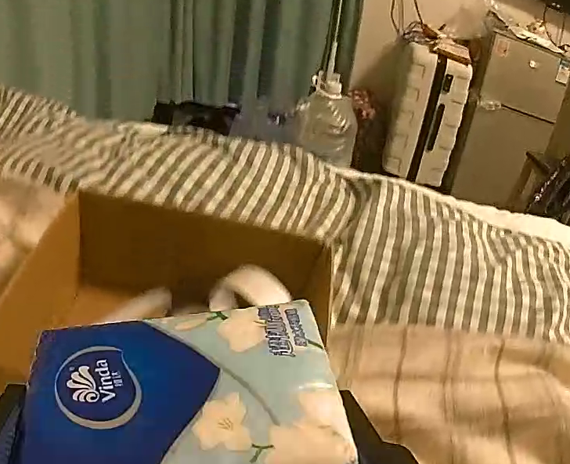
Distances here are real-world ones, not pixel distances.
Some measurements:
Measured point to point, the spot at column 322, row 9 and the spot at column 46, row 9 are 141 centimetres apart.
Measured point to point, the spot at column 96, row 259 and the spot at column 44, row 252 are 9 centimetres apart.
Measured point to point, the spot at column 176, row 331 and the spot at column 120, row 168 are 45 centimetres apart.
From the look of it, the spot at column 120, row 168 is 52 centimetres from the camera.
